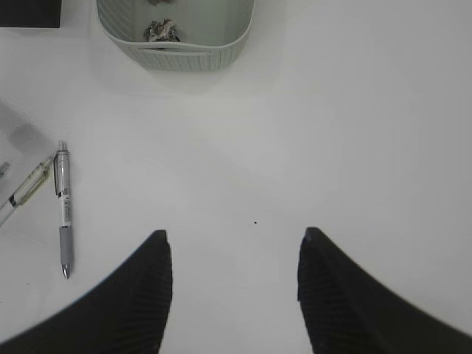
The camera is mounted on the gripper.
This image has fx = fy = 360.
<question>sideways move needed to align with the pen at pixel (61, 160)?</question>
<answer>7.4 inches to the left</answer>
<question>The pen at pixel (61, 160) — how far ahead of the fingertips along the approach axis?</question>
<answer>10.9 inches</answer>
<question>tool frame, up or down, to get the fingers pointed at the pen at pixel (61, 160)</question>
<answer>down</answer>
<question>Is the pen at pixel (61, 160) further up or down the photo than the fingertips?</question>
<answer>up</answer>
